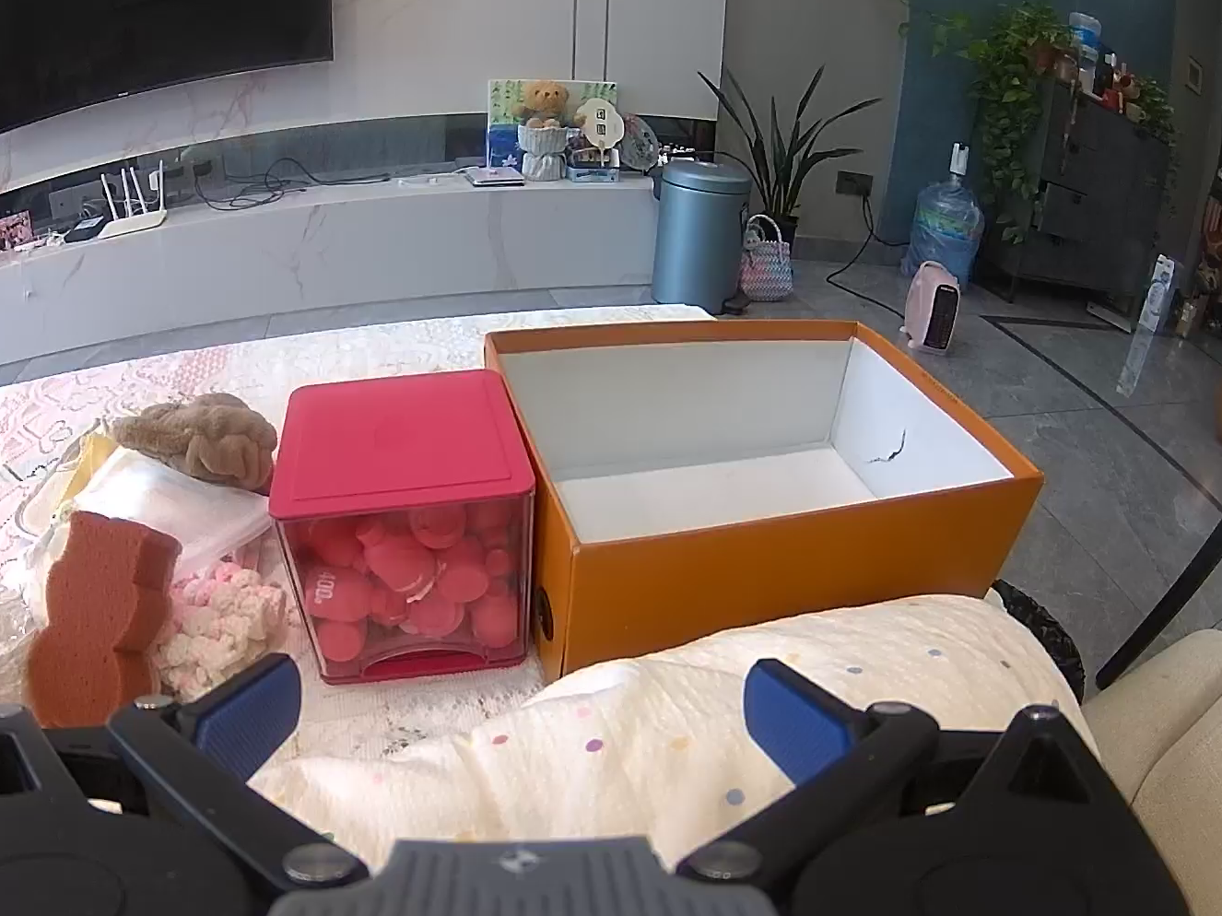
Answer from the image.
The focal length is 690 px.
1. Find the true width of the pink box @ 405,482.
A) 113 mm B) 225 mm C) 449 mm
A) 113 mm
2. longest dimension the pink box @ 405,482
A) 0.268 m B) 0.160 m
B) 0.160 m
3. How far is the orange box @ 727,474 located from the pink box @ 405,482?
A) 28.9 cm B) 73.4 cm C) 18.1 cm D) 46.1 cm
A) 28.9 cm
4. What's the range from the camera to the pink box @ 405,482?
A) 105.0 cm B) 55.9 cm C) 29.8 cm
C) 29.8 cm
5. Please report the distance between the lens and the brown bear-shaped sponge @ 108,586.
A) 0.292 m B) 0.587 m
A) 0.292 m
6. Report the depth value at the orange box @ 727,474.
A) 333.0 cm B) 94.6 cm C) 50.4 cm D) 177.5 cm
C) 50.4 cm
